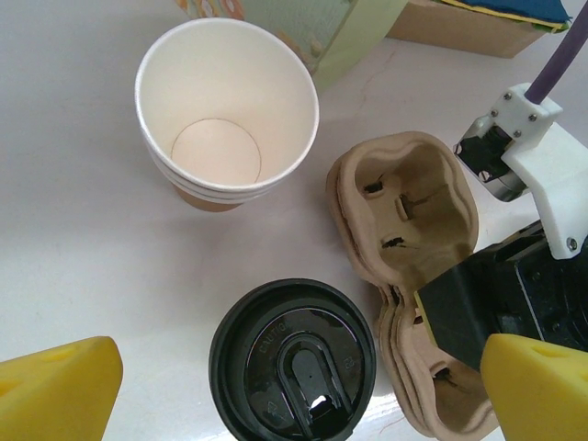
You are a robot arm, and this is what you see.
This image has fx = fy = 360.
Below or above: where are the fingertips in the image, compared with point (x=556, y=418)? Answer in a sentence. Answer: In the image, the fingertips are above point (x=556, y=418).
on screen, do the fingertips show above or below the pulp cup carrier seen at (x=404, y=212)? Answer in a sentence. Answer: In the camera image, the fingertips are below the pulp cup carrier seen at (x=404, y=212).
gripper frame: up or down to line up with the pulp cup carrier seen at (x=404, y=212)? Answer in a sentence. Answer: Move down.
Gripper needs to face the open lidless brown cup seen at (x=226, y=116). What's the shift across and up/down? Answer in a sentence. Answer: Shift 5.1 centimetres left and 2.8 centimetres up.
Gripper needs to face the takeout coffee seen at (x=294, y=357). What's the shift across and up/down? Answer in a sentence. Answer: Shift 0.2 centimetres left and 6.1 centimetres down.
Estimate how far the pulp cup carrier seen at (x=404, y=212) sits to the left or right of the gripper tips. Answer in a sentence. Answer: I'd say 8.7 centimetres right.
